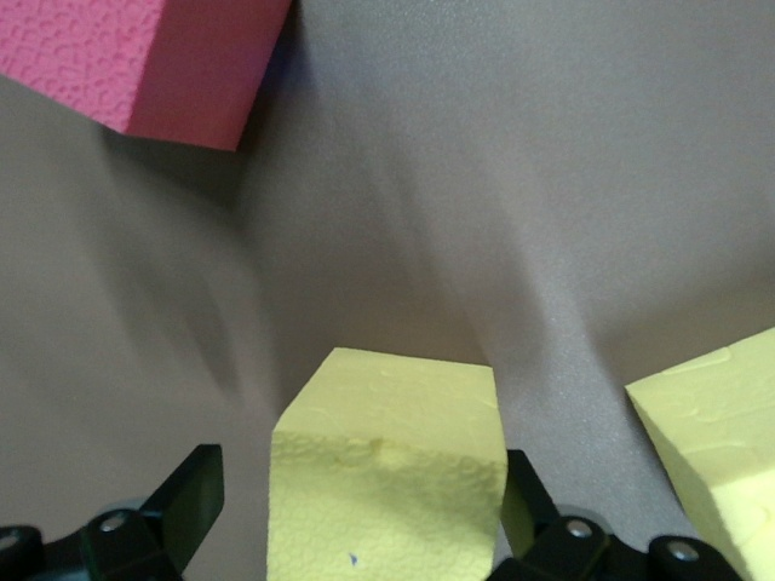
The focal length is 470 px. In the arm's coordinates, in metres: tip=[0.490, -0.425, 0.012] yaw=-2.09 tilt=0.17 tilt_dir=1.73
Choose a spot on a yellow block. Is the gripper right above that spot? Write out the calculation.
Yellow block: pixel (389, 472)
Going straight down, the gripper lands at: (361, 473)
Error right in the picture ≈ 0.016 m
Error up in the picture ≈ 0.028 m
Picture right, in the arm's axes = (cos(yaw), sin(yaw)) = (cos(-2.09), sin(-2.09)) = (-0.496, -0.868)
Picture up, in the arm's axes = (-sin(yaw), cos(yaw)) = (0.868, -0.496)
Move = error right × picture right + error up × picture up = 0.016 × (-0.496, -0.868) + 0.028 × (0.868, -0.496) = (0.016, -0.028) m
Target = tip + move = (0.490, -0.425) + (0.016, -0.028) = (0.506, -0.453) m
Distance to move = √(0.016² + (-0.028)²) = 0.032 m
Lined up (within 0.02 m)? 0.032 ≥ 0.02, so no
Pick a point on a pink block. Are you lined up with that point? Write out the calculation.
Pink block: pixel (160, 69)
Going straight down, the gripper lands at: (361, 473)
Error right in the picture ≈ -0.038 m
Error up in the picture ≈ 0.125 m
Picture right, in the arm's axes = (cos(yaw), sin(yaw)) = (cos(-2.09), sin(-2.09)) = (-0.496, -0.868)
Picture up, in the arm's axes = (-sin(yaw), cos(yaw)) = (0.868, -0.496)
Move = error right × picture right + error up × picture up = -0.038 × (-0.496, -0.868) + 0.125 × (0.868, -0.496) = (0.127, -0.029) m
Target = tip + move = (0.490, -0.425) + (0.127, -0.029) = (0.617, -0.454) m
Distance to move = √(0.127² + (-0.029)²) = 0.130 m
Lined up (within 0.02 m)? 0.130 ≥ 0.02, so no
